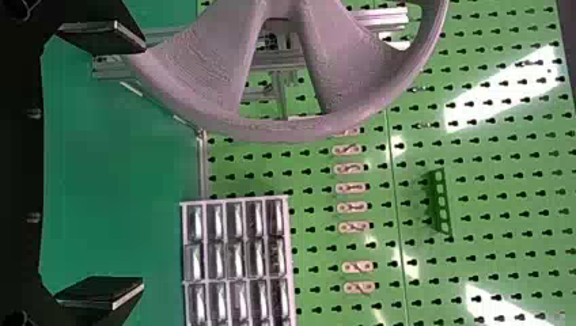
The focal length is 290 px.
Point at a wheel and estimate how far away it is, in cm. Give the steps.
Pixel: (193, 71)
Edges: (133, 71), (419, 71)
Apparent size = 419 − 133 = 286 px
Real size ≈ 21.9 cm
Distance from the camera = focal length × real size ÷ apparent size = 290 × 21.9 ÷ 286 = 22.2 cm
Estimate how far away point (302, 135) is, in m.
0.22
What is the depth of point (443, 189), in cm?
70.1
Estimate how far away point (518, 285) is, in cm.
72.4
